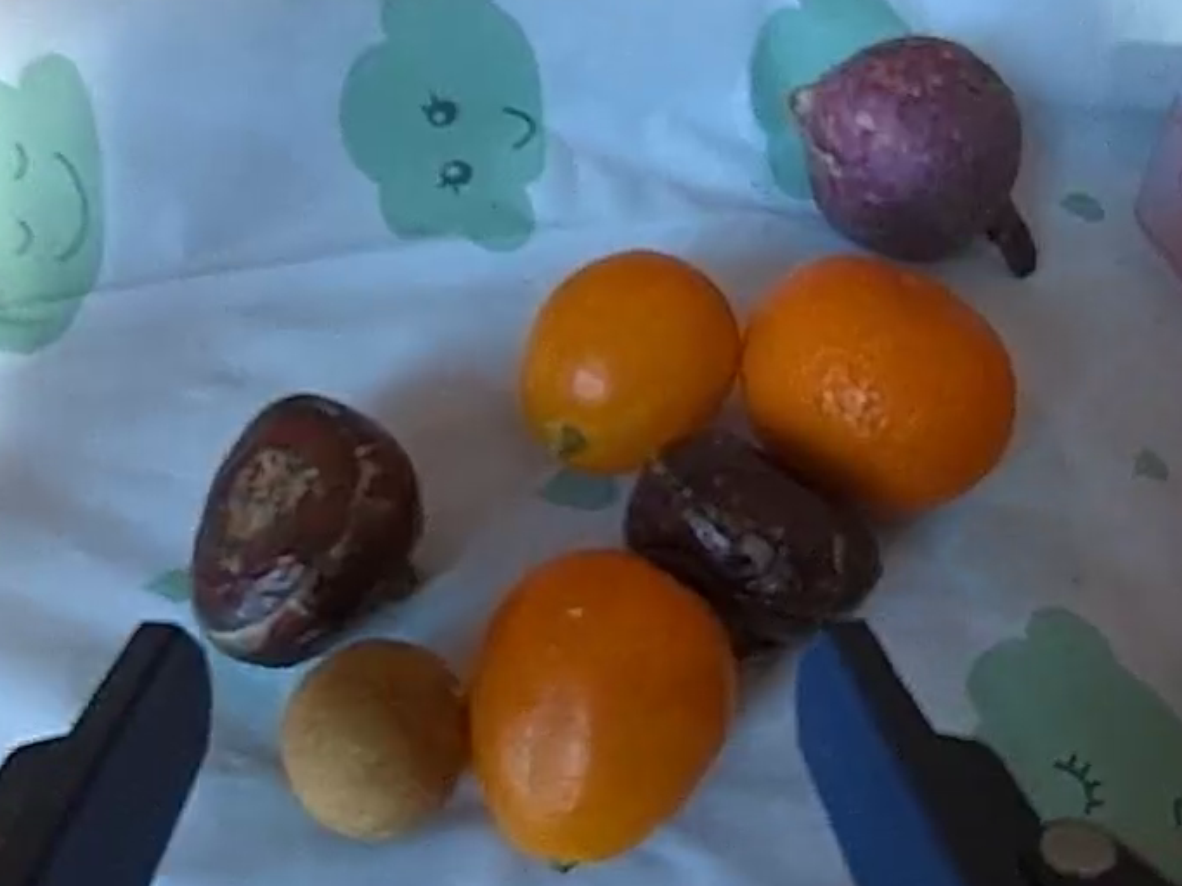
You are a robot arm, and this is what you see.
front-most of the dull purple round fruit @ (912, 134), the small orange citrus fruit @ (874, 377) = small orange citrus fruit
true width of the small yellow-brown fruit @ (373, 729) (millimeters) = 24
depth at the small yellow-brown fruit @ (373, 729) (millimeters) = 127
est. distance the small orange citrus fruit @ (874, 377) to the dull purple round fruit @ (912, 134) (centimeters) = 6.8
